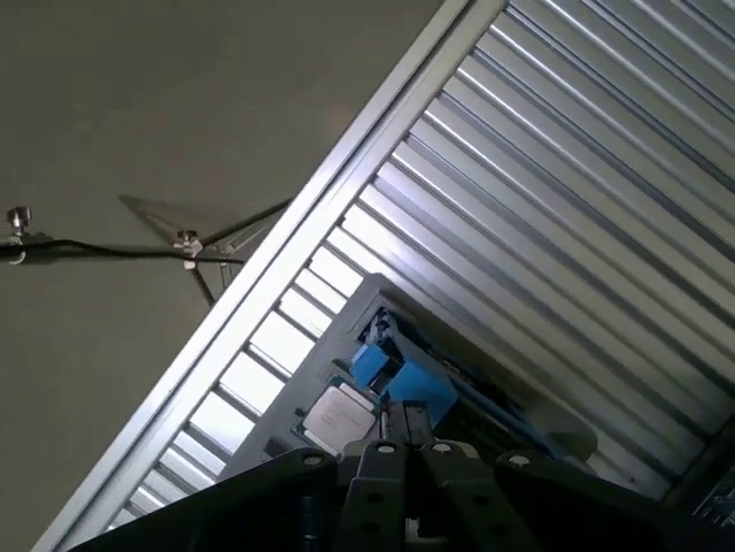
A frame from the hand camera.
[request] How much distance separates the camera from the spot at pixel x=501, y=530 in cm? Digits only.
[reply] 8.5
[request] Estimate the camera's range to the spot at pixel x=672, y=363. (in cm) Digits only.
[reply] 33.8
[request] Which is farther out, the spot at pixel x=369, y=30 or the spot at pixel x=604, y=123?
[reply] spot at pixel x=369, y=30
[request] Estimate how far the spot at pixel x=207, y=87 lies from the spot at pixel x=501, y=530 in the physical scene. (in cm) Digits only.
[reply] 123.4
[request] Which of the spot at pixel x=60, y=35 or the spot at pixel x=410, y=82 is the shorter distance from the camera?
[reply] spot at pixel x=410, y=82
[request] Camera distance of the spot at pixel x=207, y=87 in cm? Digits only.
[reply] 111.8
[request] Compute the norm of the vector from the spot at pixel x=410, y=82 to the spot at pixel x=604, y=123. (in cm) Digits only.
[reply] 14.8
